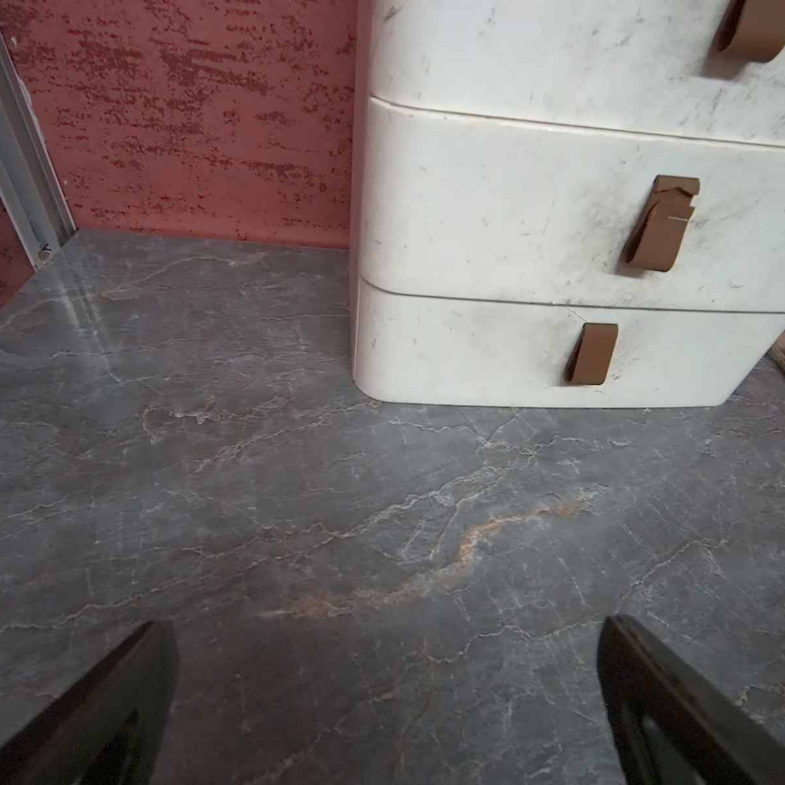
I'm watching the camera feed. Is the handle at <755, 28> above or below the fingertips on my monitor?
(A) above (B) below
A
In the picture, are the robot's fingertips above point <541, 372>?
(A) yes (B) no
B
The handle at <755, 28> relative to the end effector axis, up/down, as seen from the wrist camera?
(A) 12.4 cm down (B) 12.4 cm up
B
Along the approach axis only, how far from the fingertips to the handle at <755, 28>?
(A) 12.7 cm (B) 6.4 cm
A
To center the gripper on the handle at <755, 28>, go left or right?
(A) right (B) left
A
